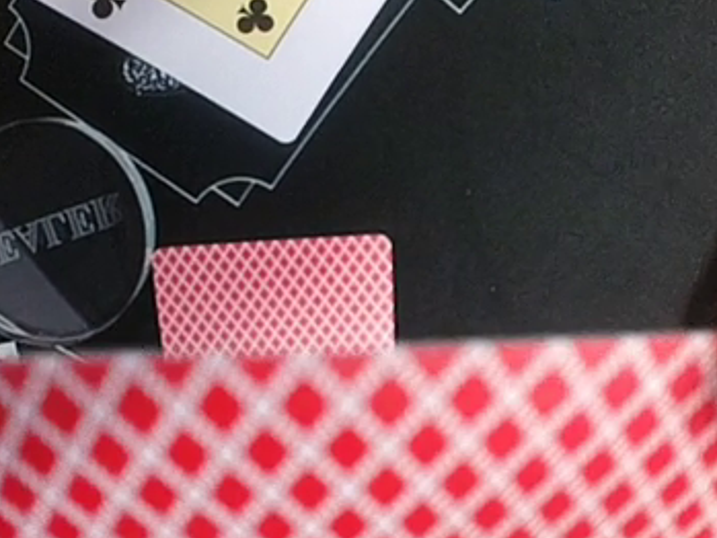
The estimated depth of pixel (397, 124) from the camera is 173 millimeters.
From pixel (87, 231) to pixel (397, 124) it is 83 millimeters.
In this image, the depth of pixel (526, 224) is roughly 182 millimeters.
